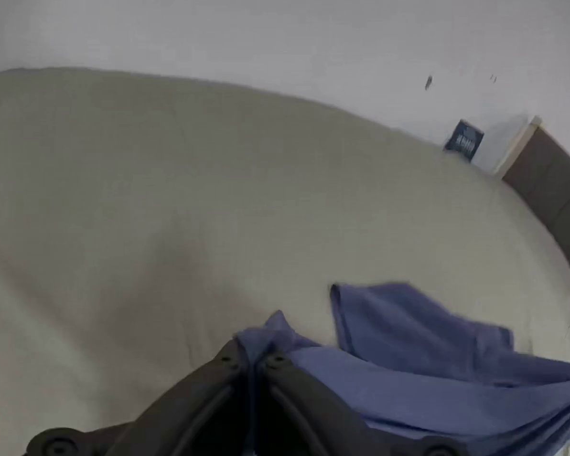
Input: How far does the camera sit from the spot at pixel [375, 319] (m)? Round it.
Output: Roughly 0.26 meters.
Input: At what distance from the camera does the spot at pixel [409, 36] appear (m)? Round it.
Output: It's roughly 0.62 meters from the lens.
Input: Compute the depth of the spot at pixel [328, 212] in camera coordinates. (Unit: m) Round it.
Output: Its depth is about 0.37 meters.
Input: How far is the spot at pixel [328, 24] beyond the spot at pixel [141, 140] as seen from the camera (m)? Round it.
Output: Around 0.24 meters deeper.
Input: What is the distance between the camera and the spot at pixel [52, 59] (m)? Round it.
Output: It's 0.49 meters away.
Input: How far is the spot at pixel [68, 314] from where the picture was taken (m)? Round it.
Output: Estimated at 0.17 meters.
